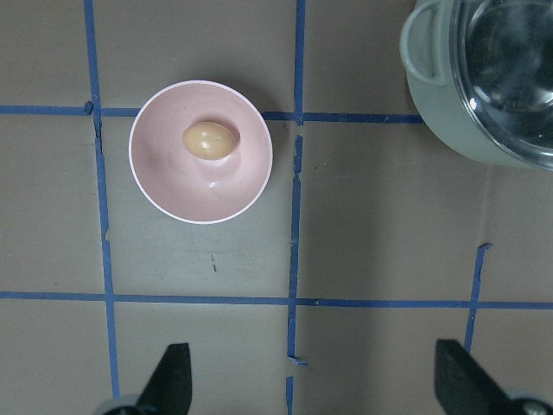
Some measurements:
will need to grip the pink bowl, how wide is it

roughly 14.9 centimetres

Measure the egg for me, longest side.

roughly 6.0 centimetres

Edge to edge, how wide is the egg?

roughly 4.2 centimetres

